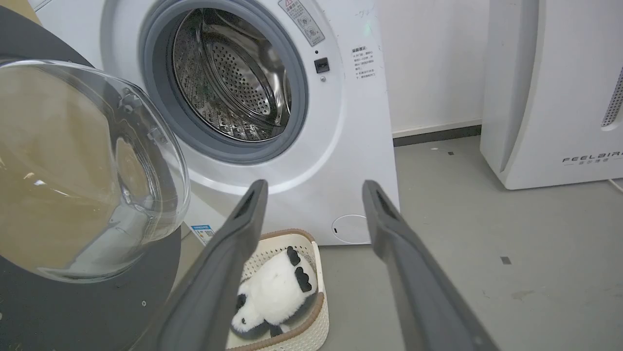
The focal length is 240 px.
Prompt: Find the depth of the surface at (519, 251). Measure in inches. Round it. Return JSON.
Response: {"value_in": 21}

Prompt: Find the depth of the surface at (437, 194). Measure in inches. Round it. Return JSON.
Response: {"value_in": 29}

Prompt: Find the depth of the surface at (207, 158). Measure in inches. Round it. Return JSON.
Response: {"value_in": 22}

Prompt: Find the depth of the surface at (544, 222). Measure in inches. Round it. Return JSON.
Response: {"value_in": 22}

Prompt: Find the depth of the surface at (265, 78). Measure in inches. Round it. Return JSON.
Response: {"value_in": 32}

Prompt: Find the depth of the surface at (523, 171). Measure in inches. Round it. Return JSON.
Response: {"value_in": 24}

